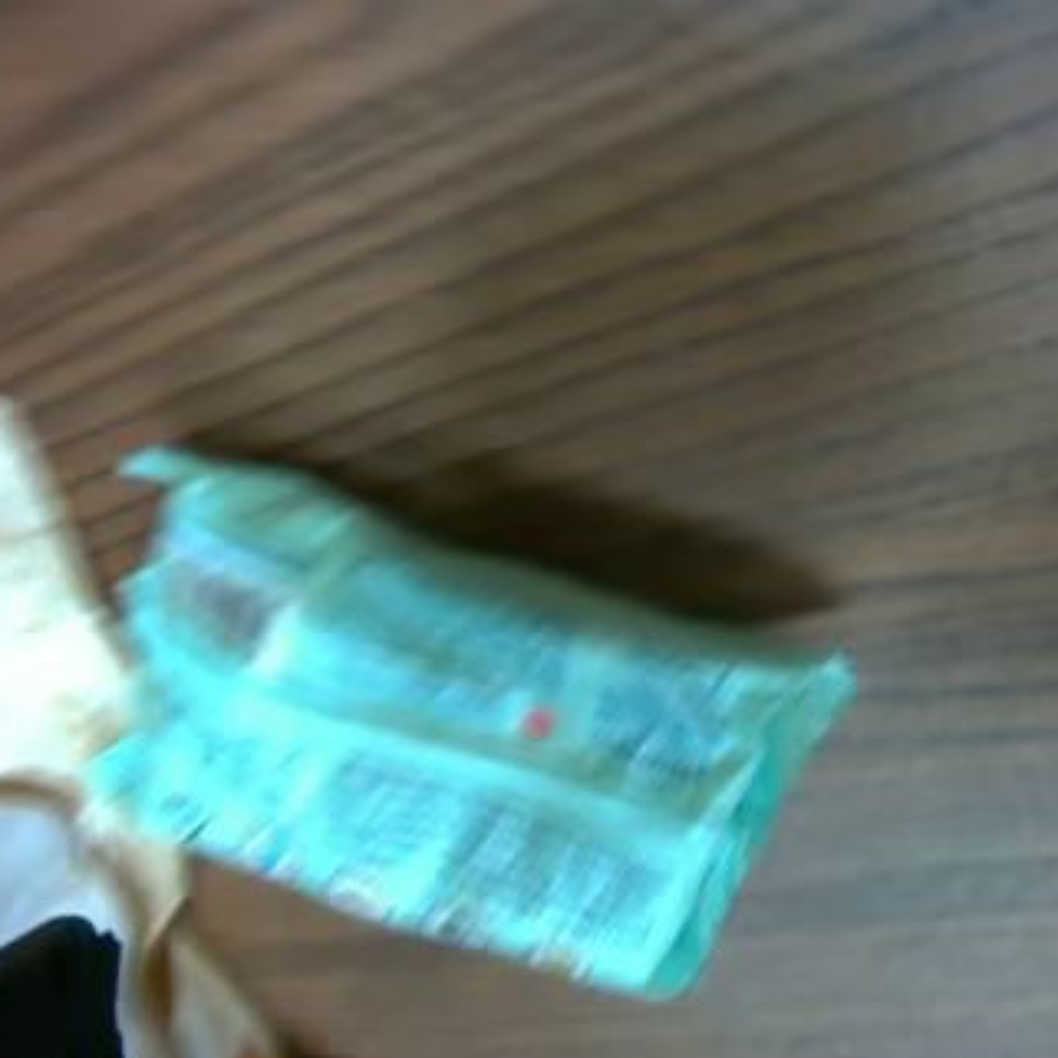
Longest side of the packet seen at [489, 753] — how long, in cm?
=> 11.7 centimetres or so.
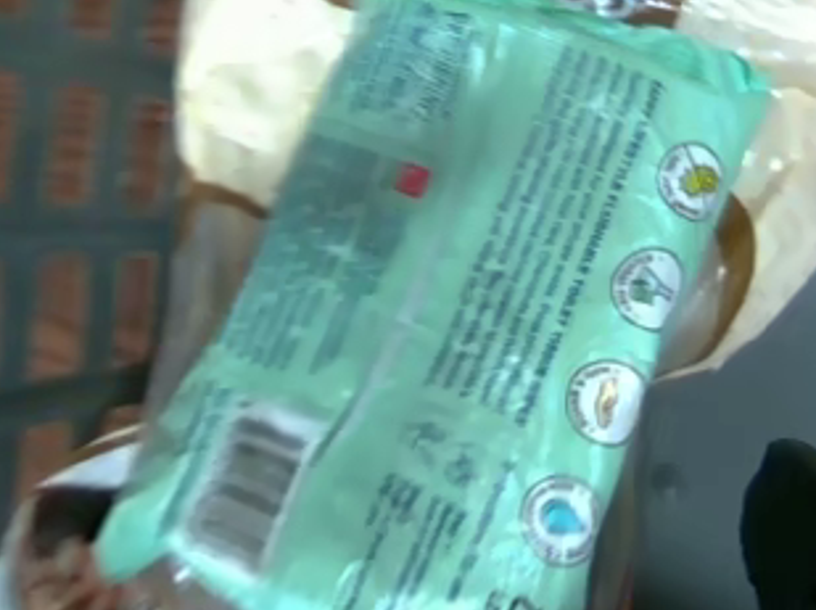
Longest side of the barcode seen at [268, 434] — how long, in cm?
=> 2.7 centimetres or so.
